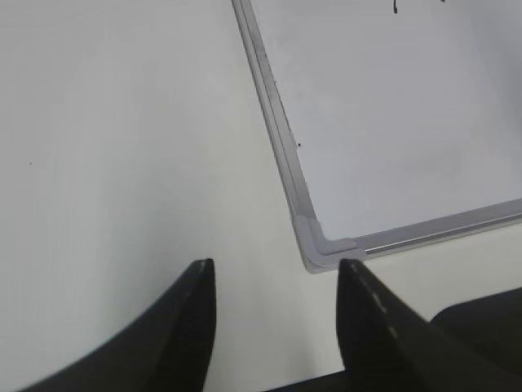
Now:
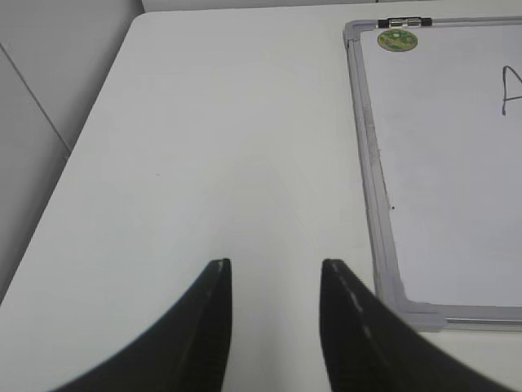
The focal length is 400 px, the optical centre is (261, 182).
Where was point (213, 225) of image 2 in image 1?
[111, 209]
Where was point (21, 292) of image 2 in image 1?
out of view
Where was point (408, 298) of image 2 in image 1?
[327, 238]
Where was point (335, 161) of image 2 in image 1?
[232, 103]
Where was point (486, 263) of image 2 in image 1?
[395, 182]
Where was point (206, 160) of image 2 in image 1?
[86, 132]
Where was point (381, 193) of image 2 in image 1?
[285, 130]
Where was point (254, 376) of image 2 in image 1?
hidden
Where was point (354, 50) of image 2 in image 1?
out of view
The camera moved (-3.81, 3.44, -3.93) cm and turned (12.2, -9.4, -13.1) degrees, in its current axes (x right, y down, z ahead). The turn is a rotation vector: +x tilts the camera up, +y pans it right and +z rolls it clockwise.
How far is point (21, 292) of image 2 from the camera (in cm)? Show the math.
Same point in image 1: out of view, so can't triangulate
Depth by eye ≈ 39.1 cm
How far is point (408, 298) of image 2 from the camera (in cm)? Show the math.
Same point in image 1: (327, 238)
Lens distortion: small
Without the rotation = (327, 238) rotated by (-12.2, 9.4, 13.1) degrees = (376, 356)
Parallax in y = 356 - 298 = 58 px
Pixels from centre = 356 - 182 = 174 px
Depth = (focal length * move down - pixels from centre * move ahead) / parallax = (400 * 3.44 - 174 * (-3.93)) / 58 = (1376 - (-683.82)) / 58 = 2059.82 / 58 = 35.5 cm
